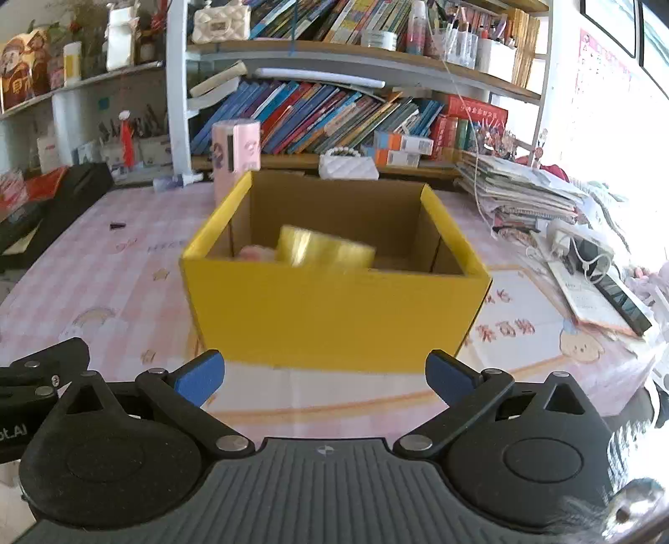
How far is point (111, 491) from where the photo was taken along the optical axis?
0.117 feet

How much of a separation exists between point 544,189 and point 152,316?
0.74m

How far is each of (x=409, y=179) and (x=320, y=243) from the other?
61.1 cm

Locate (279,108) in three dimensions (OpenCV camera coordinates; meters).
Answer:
(-0.102, -0.408, 0.672)

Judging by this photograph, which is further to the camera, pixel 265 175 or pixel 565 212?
pixel 565 212

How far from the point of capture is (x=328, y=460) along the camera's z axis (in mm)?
50

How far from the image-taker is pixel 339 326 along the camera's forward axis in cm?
24.5

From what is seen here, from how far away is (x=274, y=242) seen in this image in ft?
1.45

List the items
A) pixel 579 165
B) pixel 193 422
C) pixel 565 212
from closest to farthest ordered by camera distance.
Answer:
pixel 193 422
pixel 565 212
pixel 579 165

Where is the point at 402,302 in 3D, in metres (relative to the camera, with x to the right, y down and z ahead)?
(0.059, 0.019, 0.229)

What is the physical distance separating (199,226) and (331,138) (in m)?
0.42

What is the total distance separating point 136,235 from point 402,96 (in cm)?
71.4

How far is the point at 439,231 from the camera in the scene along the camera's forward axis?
325 mm

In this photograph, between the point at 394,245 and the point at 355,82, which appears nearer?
the point at 394,245

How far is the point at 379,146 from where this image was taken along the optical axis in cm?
70.3

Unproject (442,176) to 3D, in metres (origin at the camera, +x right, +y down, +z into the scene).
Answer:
(0.315, -0.265, 0.749)

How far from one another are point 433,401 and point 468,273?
4.78 inches

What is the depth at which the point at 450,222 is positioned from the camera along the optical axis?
0.977 ft

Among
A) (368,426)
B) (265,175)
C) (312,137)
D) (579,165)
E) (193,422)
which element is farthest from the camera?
(579,165)

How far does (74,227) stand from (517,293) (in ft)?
2.68

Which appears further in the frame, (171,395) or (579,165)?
(579,165)

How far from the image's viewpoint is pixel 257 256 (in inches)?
11.14

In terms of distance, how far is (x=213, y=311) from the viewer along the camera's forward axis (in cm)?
24.4
